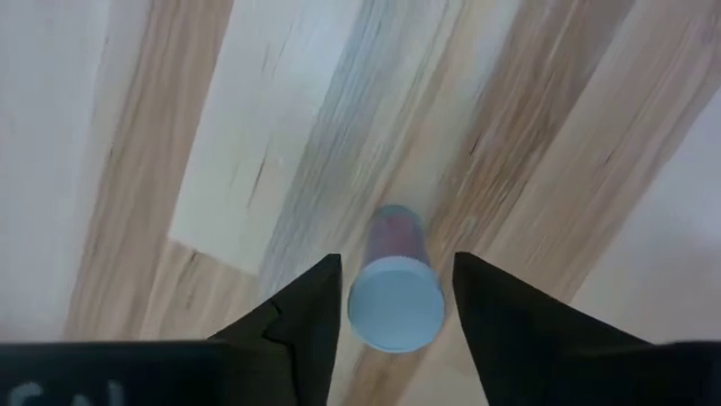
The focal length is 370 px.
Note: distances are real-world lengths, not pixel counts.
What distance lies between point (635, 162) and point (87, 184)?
0.229 metres

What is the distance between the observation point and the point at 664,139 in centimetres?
13.9

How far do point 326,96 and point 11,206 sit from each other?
0.501 ft

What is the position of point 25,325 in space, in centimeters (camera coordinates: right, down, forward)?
(-17.0, 6.0, 18.2)

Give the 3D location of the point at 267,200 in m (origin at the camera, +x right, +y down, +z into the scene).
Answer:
(-0.041, -0.003, 0.155)

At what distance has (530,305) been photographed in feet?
0.232

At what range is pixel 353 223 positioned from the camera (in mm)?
156

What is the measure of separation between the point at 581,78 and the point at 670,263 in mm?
88

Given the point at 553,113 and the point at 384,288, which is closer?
the point at 384,288

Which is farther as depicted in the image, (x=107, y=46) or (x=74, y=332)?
(x=74, y=332)

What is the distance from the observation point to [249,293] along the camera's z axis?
0.553 ft

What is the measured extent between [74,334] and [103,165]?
0.303 ft

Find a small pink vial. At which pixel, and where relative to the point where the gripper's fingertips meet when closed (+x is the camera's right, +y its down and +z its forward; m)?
[394, 283], offset (-0.002, 0.000, -0.017)

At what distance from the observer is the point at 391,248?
103 millimetres

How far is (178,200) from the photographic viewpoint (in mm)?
158

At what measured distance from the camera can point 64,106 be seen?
150 millimetres

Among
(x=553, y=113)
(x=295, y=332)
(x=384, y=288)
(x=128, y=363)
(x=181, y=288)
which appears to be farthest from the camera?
(x=181, y=288)

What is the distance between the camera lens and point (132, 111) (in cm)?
14.8
